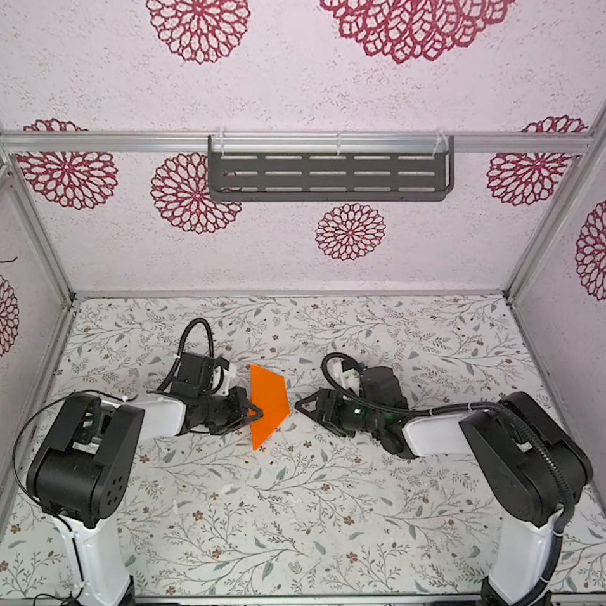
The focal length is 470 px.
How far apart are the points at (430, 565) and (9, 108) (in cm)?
114.9
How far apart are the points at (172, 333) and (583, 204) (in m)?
0.971
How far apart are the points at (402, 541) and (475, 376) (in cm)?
43.3
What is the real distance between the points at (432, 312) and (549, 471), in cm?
77.5
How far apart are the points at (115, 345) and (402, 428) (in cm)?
71.9
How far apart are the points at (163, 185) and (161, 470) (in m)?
0.609
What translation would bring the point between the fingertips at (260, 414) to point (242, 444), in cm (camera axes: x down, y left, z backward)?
6.2, 3.8, -0.1
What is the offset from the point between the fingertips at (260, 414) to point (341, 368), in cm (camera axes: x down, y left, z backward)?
-9.7, -16.2, 3.6
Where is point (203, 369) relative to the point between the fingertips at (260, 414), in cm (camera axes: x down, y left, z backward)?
-10.2, 9.8, 14.3
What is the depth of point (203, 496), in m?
0.899
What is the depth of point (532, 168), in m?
1.019
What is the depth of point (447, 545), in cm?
84.3
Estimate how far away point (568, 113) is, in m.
0.929
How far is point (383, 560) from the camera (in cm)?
82.7
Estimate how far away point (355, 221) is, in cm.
112.5
